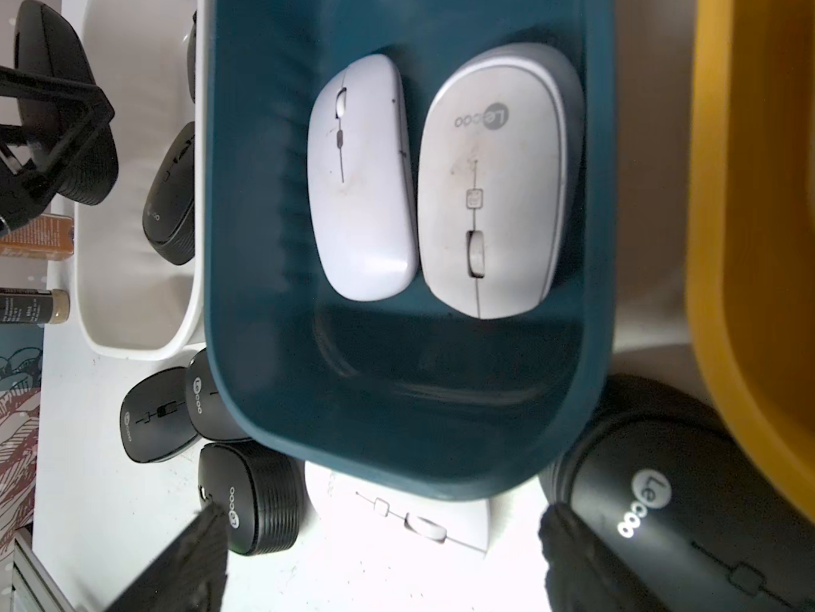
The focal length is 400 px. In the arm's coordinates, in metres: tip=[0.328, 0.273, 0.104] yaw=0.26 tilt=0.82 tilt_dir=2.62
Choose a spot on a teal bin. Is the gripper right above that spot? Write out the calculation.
Teal bin: at (435, 402)
Where the gripper would land: (434, 495)
Offset right in the picture ≈ -0.033 m
Offset up in the picture ≈ 0.013 m
Picture right, in the arm's axes = (cos(yaw), sin(yaw)) = (cos(0.26), sin(0.26)) = (0.966, 0.257)
Picture up, in the arm's axes = (-sin(yaw), cos(yaw)) = (-0.257, 0.966)
Move = offset right × picture right + offset up × picture up = -0.033 × (0.966, 0.257) + 0.013 × (-0.257, 0.966) = (-0.035, 0.004) m
Target = tip + move = (0.328, 0.273) + (-0.035, 0.004) = (0.293, 0.277) m
Length of the move = √((-0.035)² + 0.004²) = 0.035 m
Lined up (within 0.02 m)? 0.035 ≥ 0.02, so no
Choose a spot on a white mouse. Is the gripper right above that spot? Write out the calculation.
White mouse: at (359, 177)
Where the gripper would land: (434, 495)
Offset right in the picture ≈ -0.059 m
Offset up in the picture ≈ 0.107 m
Picture right, in the arm's axes = (cos(yaw), sin(yaw)) = (cos(0.26), sin(0.26)) = (0.966, 0.257)
Picture up, in the arm's axes = (-sin(yaw), cos(yaw)) = (-0.257, 0.966)
Move = offset right × picture right + offset up × picture up = -0.059 × (0.966, 0.257) + 0.107 × (-0.257, 0.966) = (-0.084, 0.088) m
Target = tip + move = (0.328, 0.273) + (-0.084, 0.088) = (0.244, 0.361) m
Length of the move = √((-0.084)² + 0.088²) = 0.122 m
Lined up (within 0.02 m)? 0.122 ≥ 0.02, so no
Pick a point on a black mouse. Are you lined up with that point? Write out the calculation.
Black mouse: at (156, 429)
Where the gripper would land: (434, 495)
Offset right in the picture ≈ -0.252 m
Offset up in the picture ≈ -0.026 m, ignoring height (the point only appears above the landing spot because of the viewpoint)
Picture right, in the arm's axes = (cos(yaw), sin(yaw)) = (cos(0.26), sin(0.26)) = (0.966, 0.257)
Picture up, in the arm's axes = (-sin(yaw), cos(yaw)) = (-0.257, 0.966)
Move = offset right × picture right + offset up × picture up = -0.252 × (0.966, 0.257) + (-0.026) × (-0.257, 0.966) = (-0.237, -0.090) m
Target = tip + move = (0.328, 0.273) + (-0.237, -0.090) = (0.091, 0.183) m
Length of the move = √((-0.237)² + (-0.090)²) = 0.254 m
Lined up (within 0.02 m)? 0.254 ≥ 0.02, so no
